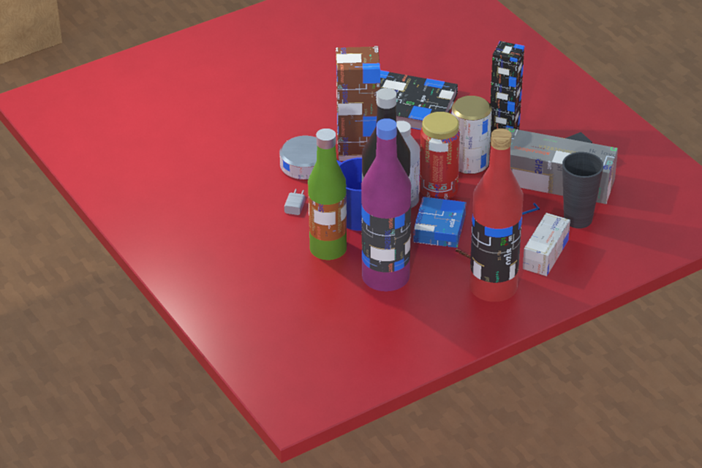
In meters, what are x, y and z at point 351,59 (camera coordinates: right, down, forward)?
(0.001, -0.288, 3.263)

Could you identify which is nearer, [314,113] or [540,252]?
[540,252]

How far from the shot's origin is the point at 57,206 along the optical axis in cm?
447.2

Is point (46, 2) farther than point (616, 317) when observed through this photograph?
Yes

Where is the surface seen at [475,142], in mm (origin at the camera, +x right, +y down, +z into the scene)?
(208, -152, 3288)

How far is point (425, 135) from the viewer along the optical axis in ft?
10.53

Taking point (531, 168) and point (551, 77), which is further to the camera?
point (551, 77)

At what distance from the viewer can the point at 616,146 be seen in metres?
3.39

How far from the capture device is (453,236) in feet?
10.43

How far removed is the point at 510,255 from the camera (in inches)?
119.66

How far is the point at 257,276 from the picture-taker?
123.72 inches

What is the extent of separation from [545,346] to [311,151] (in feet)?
3.24

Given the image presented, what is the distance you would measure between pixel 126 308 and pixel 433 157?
1.20 meters

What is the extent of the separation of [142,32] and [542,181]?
6.408 ft

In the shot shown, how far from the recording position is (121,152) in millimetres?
3389

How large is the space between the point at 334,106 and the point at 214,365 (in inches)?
26.62

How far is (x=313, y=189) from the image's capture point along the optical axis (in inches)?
121.62
